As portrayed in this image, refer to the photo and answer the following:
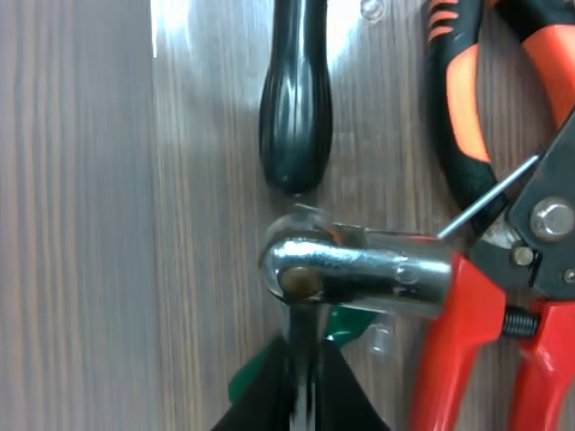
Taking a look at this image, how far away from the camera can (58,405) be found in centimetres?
15.0

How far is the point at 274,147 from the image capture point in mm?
122

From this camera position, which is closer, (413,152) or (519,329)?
(519,329)

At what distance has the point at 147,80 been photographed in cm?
14.4

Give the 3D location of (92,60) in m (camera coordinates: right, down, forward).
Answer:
(-0.072, -0.057, 0.145)

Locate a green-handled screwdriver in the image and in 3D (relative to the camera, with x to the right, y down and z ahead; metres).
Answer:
[344, 326], at (0.019, 0.036, 0.127)

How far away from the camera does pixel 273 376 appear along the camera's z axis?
2.82 inches

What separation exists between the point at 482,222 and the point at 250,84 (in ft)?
0.304

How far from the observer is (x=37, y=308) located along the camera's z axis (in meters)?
0.149

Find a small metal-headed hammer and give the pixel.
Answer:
[355, 269]

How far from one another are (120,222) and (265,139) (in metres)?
0.065

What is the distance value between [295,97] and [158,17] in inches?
2.61

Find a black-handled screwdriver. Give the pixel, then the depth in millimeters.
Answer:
(295, 108), 119 millimeters

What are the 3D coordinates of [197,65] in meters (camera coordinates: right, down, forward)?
(-0.033, -0.055, 0.143)

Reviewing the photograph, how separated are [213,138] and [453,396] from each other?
117 mm

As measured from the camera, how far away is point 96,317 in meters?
0.148

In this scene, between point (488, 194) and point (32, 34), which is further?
point (32, 34)

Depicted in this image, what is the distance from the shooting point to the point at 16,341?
0.150 meters

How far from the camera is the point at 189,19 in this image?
0.142 m
